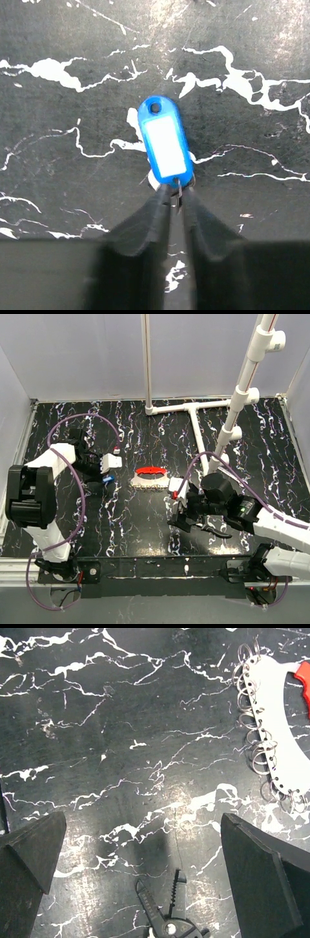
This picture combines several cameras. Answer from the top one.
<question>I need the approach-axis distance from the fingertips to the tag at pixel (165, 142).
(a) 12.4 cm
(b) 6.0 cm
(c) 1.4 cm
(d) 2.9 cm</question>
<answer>(c) 1.4 cm</answer>
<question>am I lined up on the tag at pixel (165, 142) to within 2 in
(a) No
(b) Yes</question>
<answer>(b) Yes</answer>
